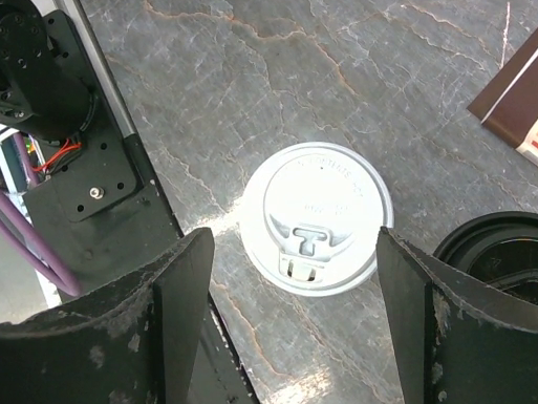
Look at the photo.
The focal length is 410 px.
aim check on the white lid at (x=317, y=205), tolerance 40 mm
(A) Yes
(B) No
B
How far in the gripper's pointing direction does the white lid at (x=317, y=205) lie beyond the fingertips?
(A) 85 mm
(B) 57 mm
B
